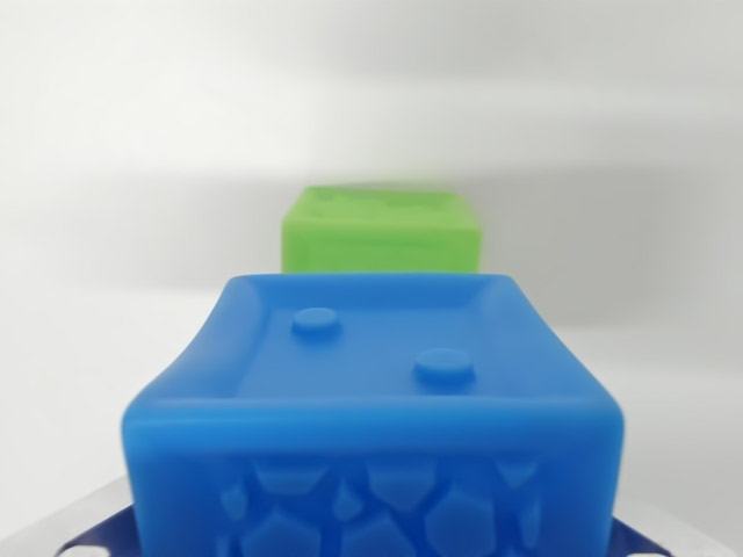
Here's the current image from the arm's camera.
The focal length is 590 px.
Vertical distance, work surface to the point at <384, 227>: 5.0cm
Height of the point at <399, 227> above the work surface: 5.0cm
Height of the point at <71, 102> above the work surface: 0.0cm
